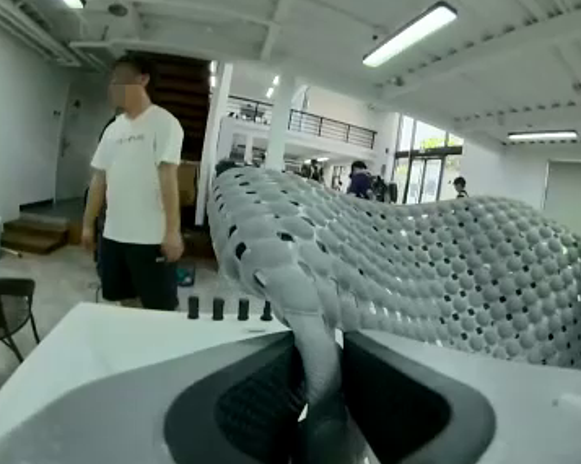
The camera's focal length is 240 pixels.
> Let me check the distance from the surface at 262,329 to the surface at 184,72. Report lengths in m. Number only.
3.79
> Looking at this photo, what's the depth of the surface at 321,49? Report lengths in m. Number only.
2.63
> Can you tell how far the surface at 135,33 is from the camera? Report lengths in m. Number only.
2.22
